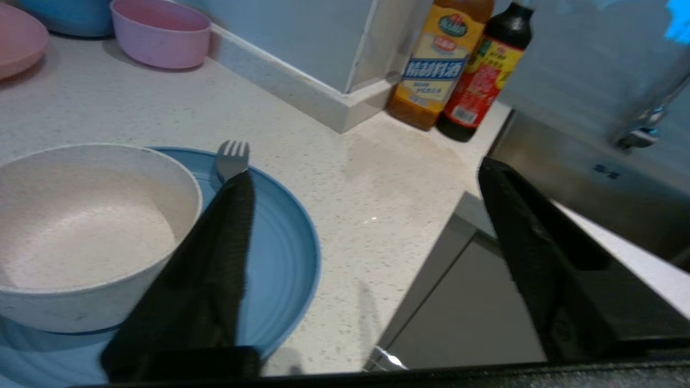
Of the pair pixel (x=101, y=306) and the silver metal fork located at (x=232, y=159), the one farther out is the silver metal fork located at (x=232, y=159).
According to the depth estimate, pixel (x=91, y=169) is 9.3 in from the camera.
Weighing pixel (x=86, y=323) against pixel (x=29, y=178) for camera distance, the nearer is pixel (x=86, y=323).
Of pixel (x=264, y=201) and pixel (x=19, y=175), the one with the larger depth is pixel (x=264, y=201).
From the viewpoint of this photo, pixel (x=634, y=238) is 31.4 in away.
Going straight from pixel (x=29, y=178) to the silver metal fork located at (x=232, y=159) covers 5.3 in.
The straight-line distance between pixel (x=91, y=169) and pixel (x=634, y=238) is 40.3 in.
